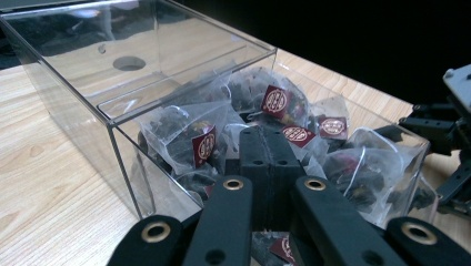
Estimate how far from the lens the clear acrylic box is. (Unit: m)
0.290 m
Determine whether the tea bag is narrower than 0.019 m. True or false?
false
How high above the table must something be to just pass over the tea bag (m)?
0.112 m
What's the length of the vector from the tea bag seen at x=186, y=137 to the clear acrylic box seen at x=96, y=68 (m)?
0.228 m
